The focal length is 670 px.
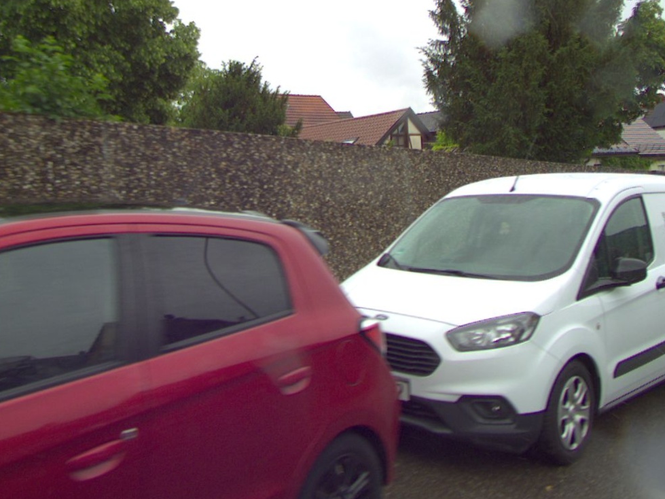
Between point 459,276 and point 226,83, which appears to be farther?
point 226,83

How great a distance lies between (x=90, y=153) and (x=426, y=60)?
12.0 m

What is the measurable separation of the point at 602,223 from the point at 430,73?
12816 millimetres

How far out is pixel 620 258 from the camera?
15.5ft

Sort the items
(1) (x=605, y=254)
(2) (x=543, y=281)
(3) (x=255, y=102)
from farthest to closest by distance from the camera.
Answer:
(3) (x=255, y=102) → (1) (x=605, y=254) → (2) (x=543, y=281)

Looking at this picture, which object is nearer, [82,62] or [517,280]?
[517,280]

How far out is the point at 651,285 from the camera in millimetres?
4988

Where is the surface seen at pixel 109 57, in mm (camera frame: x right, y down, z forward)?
(-6122, -5079, 17617)

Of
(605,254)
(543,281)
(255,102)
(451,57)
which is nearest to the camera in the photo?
(543,281)

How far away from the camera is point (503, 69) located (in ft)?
50.6

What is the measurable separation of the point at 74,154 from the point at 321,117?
4168 centimetres

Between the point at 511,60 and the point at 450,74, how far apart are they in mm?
1844

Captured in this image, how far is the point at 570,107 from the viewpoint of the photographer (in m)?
16.2

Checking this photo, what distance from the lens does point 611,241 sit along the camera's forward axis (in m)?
4.72

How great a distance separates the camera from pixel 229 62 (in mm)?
30829

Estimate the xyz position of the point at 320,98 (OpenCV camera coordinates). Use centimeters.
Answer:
(-91, -1065, 4932)

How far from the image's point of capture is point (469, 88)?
55.7ft

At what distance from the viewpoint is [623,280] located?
4780 millimetres

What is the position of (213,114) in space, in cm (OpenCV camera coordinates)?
(-548, -596, 3034)

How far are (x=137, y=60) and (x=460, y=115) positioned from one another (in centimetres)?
900

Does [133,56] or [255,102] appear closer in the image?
[133,56]

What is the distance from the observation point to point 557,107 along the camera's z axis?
53.3 feet

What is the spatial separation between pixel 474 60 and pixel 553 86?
193 cm
